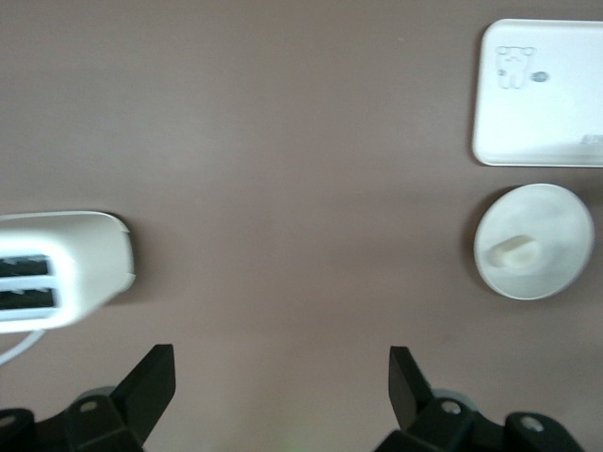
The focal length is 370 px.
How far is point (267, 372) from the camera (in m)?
0.652
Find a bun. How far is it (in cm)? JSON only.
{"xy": [513, 253], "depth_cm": 61.5}
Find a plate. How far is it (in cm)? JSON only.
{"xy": [561, 222], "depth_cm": 62.4}
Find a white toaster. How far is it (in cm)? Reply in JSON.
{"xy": [57, 268], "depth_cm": 44.2}
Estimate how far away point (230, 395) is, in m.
0.657
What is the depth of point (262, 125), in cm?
57.3
